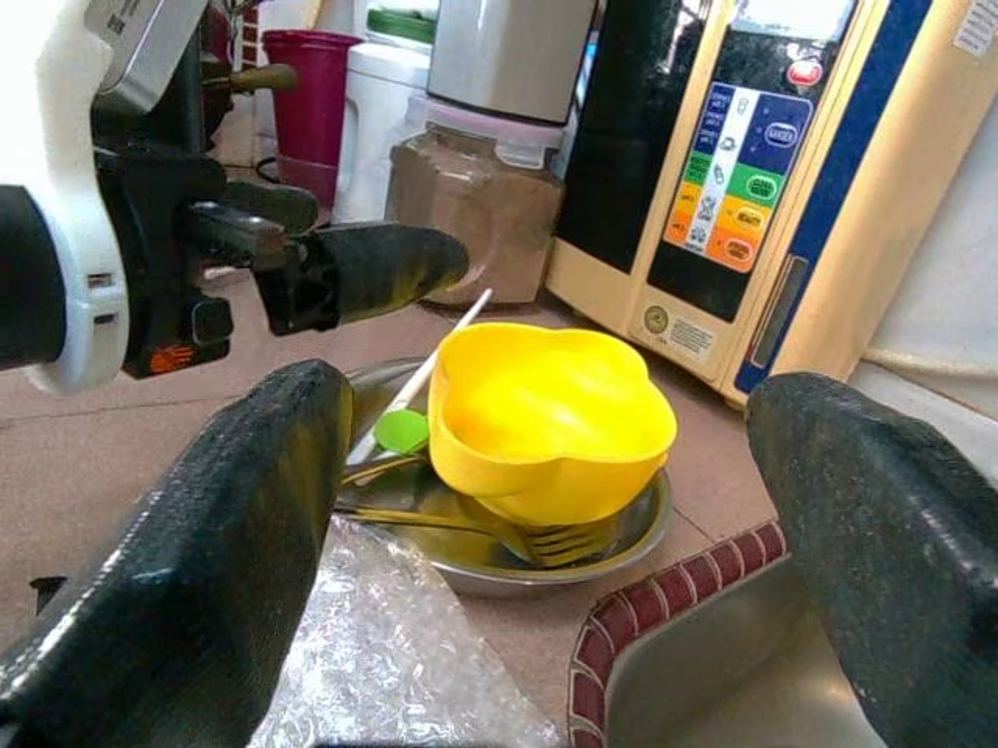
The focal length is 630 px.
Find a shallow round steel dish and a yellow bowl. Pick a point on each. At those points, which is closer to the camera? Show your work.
Shallow round steel dish: at (476, 564), depth ≈ 22.3 cm
Yellow bowl: at (552, 427), depth ≈ 30.2 cm
Compare the depths: 22.3 < 30.2
Closer: shallow round steel dish
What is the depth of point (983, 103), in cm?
34.2
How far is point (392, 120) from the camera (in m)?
0.51
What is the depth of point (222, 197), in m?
0.17
